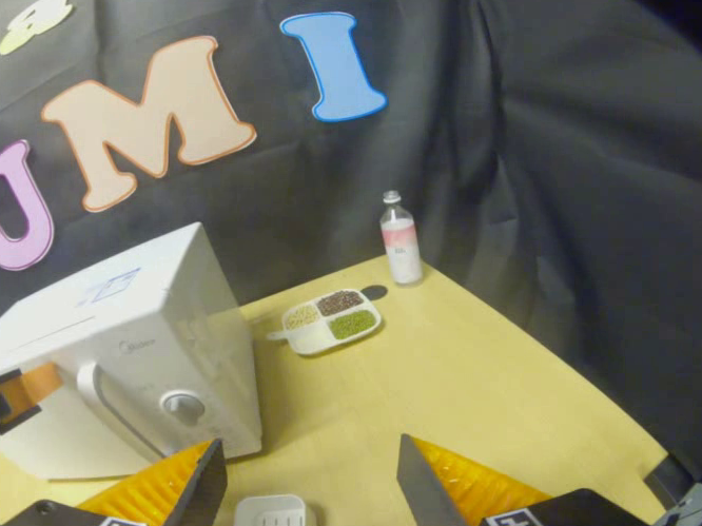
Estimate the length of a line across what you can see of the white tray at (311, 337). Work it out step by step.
Real size ≈ 16.5 cm
Edges: (278, 340), (374, 305)
Size in pixels = √((374 − 278)² + (340 − 305)²) = 102 px
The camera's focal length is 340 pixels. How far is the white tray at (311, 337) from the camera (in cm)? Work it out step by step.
Depth = focal length × real size / size in pixels = 340 × 16.5 / 102 = 55.0 cm
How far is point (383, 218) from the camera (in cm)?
52.2
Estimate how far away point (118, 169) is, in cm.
49.4
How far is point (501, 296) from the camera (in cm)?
76.0
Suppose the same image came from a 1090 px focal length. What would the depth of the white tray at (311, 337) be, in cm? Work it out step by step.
Depth = focal length × real size / size in pixels = 1090 × 16.5 / 102 = 176.3 cm
